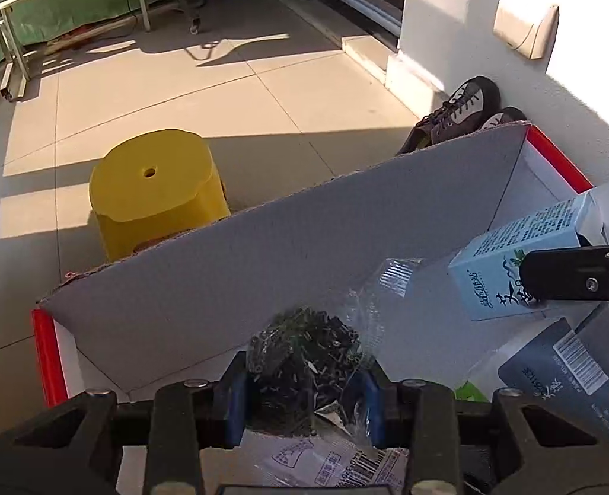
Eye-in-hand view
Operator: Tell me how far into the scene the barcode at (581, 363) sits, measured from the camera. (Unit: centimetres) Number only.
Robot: 18.1
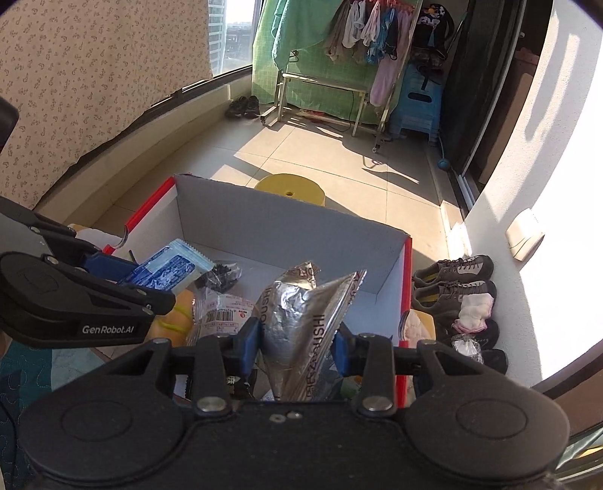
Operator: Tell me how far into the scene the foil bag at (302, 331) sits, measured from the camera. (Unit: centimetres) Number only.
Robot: 12.6
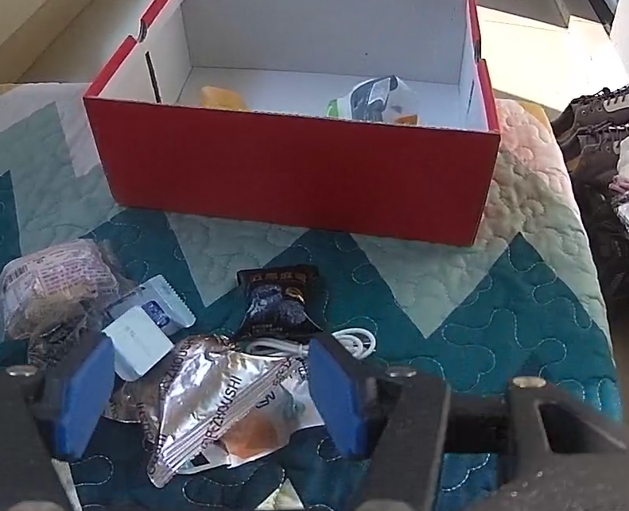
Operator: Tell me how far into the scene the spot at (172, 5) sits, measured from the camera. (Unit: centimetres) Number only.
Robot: 49.2
